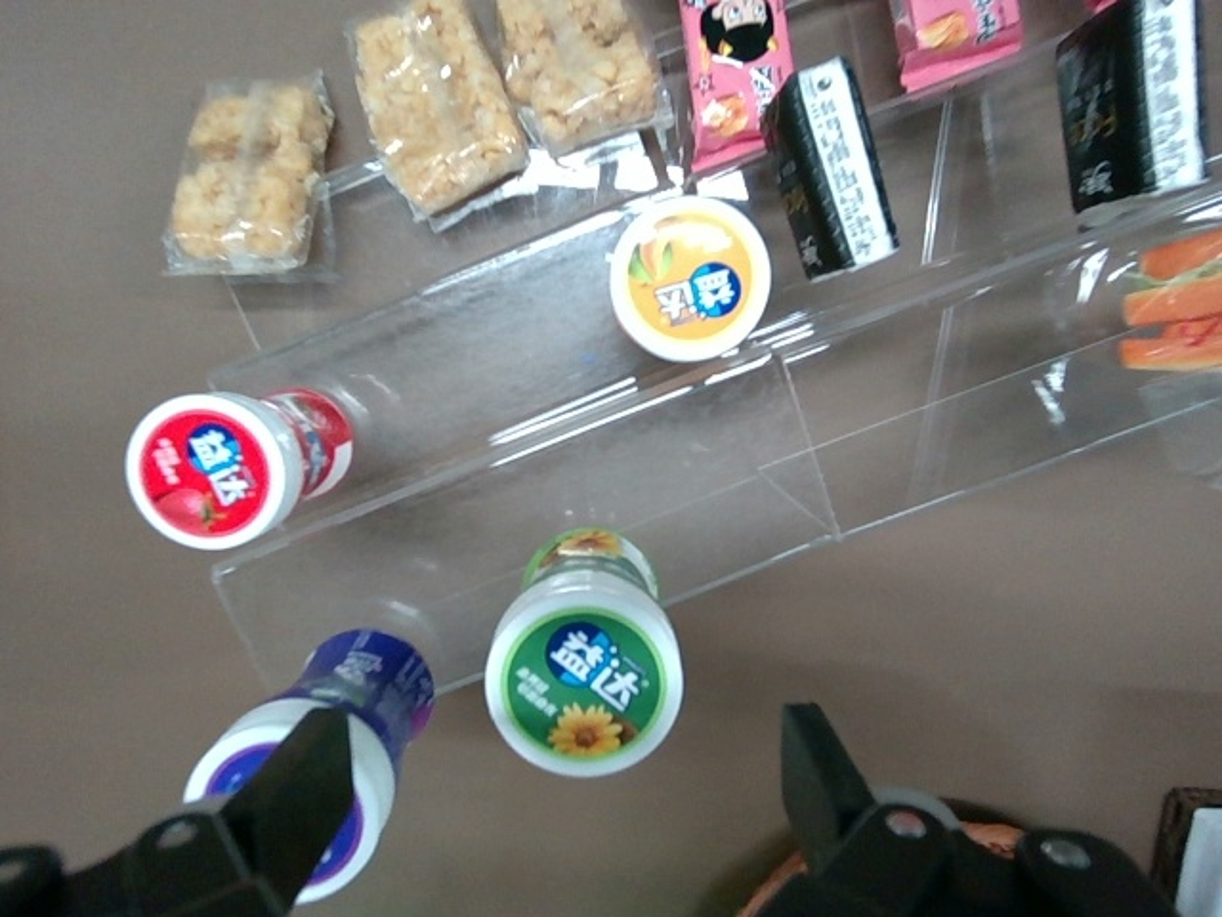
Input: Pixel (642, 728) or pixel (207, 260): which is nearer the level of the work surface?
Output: pixel (207, 260)
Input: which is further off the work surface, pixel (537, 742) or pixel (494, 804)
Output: pixel (537, 742)
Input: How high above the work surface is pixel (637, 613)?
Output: approx. 23.1 cm
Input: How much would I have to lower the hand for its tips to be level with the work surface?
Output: approx. 27.6 cm
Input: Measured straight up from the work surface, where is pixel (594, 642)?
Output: approx. 23.2 cm
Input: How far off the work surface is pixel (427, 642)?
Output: approx. 14.8 cm
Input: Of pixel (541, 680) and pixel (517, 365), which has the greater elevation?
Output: pixel (541, 680)
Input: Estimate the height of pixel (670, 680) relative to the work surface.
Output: approx. 23.1 cm
